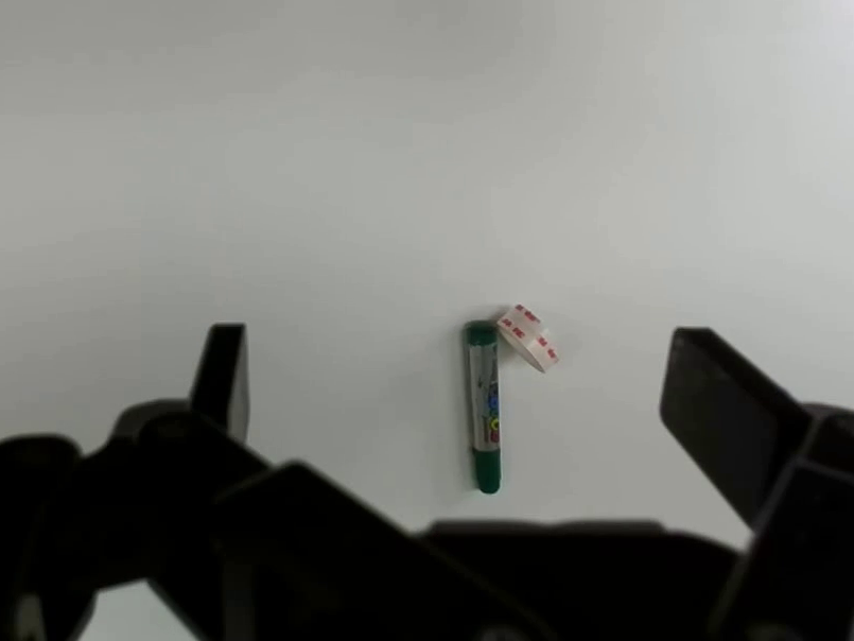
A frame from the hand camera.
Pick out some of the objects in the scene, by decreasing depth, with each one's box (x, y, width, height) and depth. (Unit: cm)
1. green marker: [465, 320, 36, 173], 49.8 cm
2. white red tape roll: [496, 305, 63, 68], 48.4 cm

